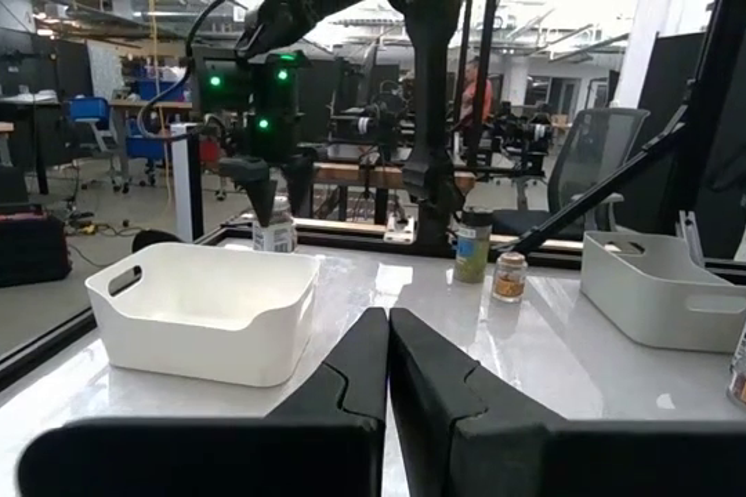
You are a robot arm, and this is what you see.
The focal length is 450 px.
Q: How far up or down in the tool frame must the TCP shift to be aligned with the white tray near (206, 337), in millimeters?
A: Down by 137 millimeters.
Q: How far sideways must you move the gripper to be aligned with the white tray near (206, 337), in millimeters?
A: Left by 130 millimeters.
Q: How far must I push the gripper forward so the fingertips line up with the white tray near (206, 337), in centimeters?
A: Roughly 22.7 centimeters.
